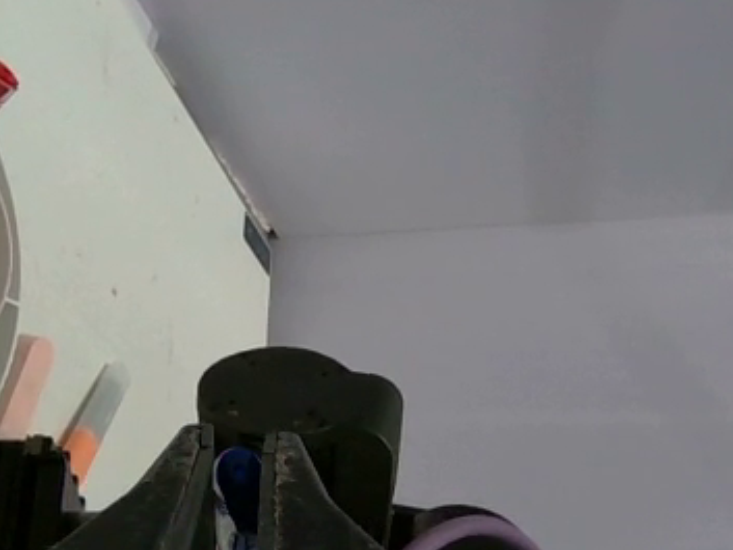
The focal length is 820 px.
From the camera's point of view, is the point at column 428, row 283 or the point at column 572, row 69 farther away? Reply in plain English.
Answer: Given the point at column 572, row 69 and the point at column 428, row 283, the farther one from the lens is the point at column 428, row 283.
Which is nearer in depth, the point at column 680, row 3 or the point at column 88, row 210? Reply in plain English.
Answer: For the point at column 680, row 3 versus the point at column 88, row 210, closer to the camera is the point at column 88, row 210.
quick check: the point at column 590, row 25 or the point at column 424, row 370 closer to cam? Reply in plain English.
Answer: Of the point at column 590, row 25 and the point at column 424, row 370, the camera is closer to the point at column 590, row 25.
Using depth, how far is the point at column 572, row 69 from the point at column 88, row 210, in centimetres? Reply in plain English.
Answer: In the real scene, the point at column 572, row 69 and the point at column 88, row 210 are separated by 45.8 centimetres, point to point.
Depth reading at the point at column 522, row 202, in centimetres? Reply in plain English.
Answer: The z-distance from the camera to the point at column 522, row 202 is 99.7 centimetres.
